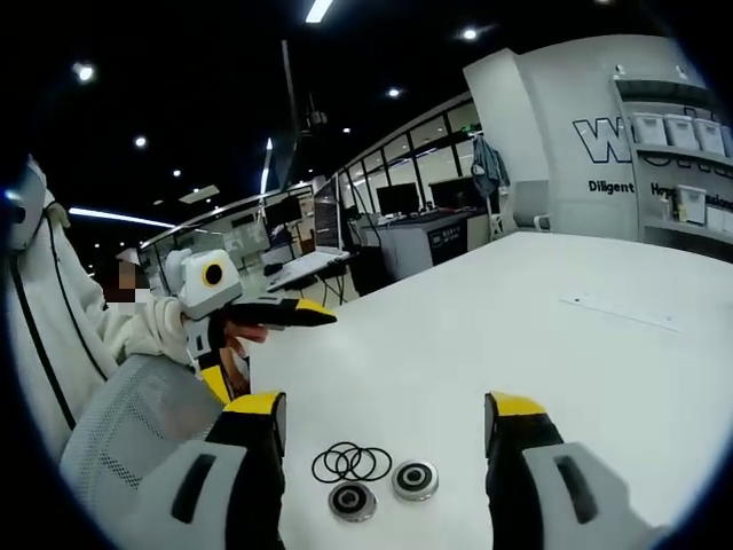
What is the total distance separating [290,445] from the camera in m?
0.242

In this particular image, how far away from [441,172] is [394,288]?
142.79 inches

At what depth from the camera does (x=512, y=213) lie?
211.9 centimetres

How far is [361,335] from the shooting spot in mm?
484

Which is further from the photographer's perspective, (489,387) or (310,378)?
(310,378)

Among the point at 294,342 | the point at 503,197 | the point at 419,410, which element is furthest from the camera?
the point at 503,197

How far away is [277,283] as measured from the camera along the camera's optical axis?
2.151ft

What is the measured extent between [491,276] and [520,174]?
2.021 metres

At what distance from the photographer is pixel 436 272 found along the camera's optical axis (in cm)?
73.9

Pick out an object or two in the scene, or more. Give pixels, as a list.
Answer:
- rings (352, 461)

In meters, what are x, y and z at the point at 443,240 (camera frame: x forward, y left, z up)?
(2.203, -0.628, 0.396)

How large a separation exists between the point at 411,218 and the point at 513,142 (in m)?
1.396

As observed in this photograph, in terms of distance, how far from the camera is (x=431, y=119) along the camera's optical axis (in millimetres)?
3324

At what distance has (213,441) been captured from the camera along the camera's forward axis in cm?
7.6

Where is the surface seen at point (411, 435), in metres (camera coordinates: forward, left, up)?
(0.231, -0.039, -0.172)

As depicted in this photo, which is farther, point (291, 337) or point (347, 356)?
point (291, 337)

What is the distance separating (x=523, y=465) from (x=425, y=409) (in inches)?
8.46

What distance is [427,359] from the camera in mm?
359
